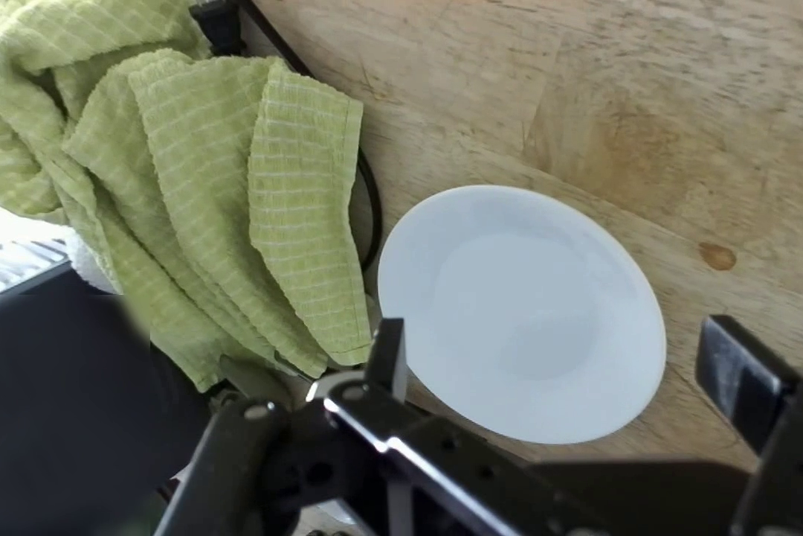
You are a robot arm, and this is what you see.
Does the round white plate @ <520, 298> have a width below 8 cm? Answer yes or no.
No.
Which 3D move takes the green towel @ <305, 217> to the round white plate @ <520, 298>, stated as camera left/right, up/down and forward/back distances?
Right: 13 cm; down: 5 cm; back: 1 cm.
